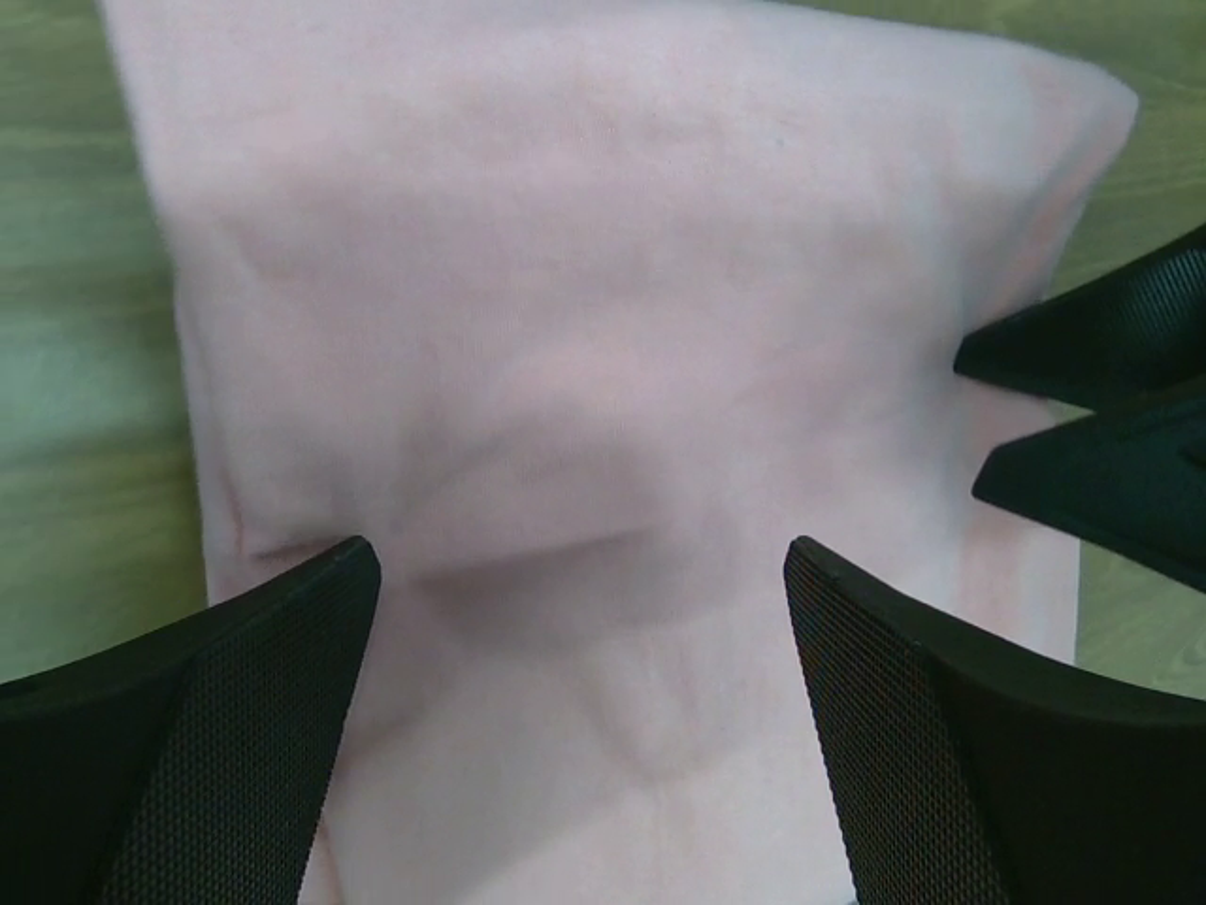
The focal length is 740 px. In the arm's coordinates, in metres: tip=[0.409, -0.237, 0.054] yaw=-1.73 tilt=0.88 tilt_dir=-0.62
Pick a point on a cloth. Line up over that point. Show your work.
Cloth: pixel (575, 300)
Spot straight below the gripper: (510, 523)
Gap right in the picture ~ 0.017 m
Gap up in the picture ~ 0.054 m
Picture right, in the arm's axes = (cos(yaw), sin(yaw)) = (cos(-1.73), sin(-1.73)) = (-0.159, -0.987)
Picture up, in the arm's axes = (-sin(yaw), cos(yaw)) = (0.987, -0.159)
Move = gap right * picture right + gap up * picture up = 0.017 * (-0.159, -0.987) + 0.054 * (0.987, -0.159) = (0.051, -0.025) m
New position = tip + move = (0.409, -0.237) + (0.051, -0.025) = (0.460, -0.262) m
Length of the move = sqrt(0.051**2 + (-0.025)**2) = 0.057 m
Already lined up (within 0.02 m)? 0.057 >= 0.02, so no
